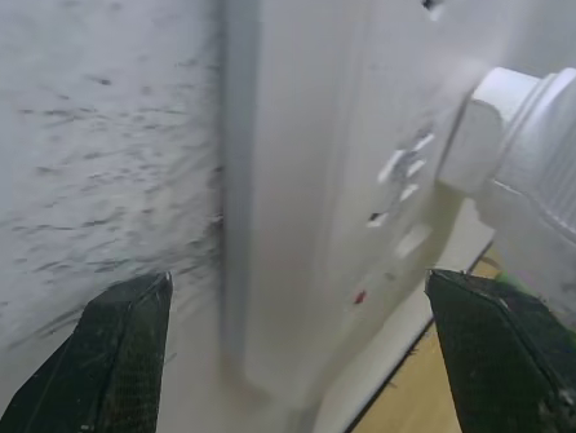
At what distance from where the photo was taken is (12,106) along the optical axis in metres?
0.067

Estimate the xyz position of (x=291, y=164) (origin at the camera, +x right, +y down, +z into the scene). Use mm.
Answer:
(0, -9, 94)

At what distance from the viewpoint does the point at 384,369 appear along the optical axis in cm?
35.6

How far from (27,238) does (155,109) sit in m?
0.030

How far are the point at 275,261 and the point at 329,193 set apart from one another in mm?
23

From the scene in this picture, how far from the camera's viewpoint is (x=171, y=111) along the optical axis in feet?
0.291

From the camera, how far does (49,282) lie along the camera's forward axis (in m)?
0.084

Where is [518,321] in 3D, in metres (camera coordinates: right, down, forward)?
(0.033, 0.015, 0.073)

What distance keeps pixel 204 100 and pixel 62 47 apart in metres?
0.029

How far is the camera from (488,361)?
7.5 centimetres

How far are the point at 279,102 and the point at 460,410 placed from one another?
0.061 metres

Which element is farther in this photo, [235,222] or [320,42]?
[235,222]

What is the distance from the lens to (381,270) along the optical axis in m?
0.128

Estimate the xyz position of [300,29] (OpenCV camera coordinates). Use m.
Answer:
(0.002, -0.028, 0.079)

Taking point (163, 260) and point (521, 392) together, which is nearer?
point (521, 392)

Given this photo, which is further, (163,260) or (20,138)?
(163,260)

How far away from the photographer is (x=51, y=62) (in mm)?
69

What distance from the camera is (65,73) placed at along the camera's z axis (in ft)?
0.232

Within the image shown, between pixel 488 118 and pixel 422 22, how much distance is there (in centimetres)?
4.4

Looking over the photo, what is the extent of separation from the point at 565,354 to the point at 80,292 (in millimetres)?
78

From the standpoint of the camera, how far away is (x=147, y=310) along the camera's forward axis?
81mm
